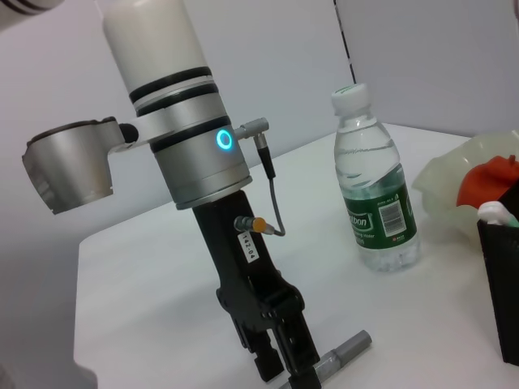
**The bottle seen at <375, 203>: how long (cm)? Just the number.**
18.0

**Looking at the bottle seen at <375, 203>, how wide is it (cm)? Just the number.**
5.9

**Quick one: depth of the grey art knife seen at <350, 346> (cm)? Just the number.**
38.2

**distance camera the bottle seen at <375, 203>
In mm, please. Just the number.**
447

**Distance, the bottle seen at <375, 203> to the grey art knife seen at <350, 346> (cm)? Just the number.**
13.2

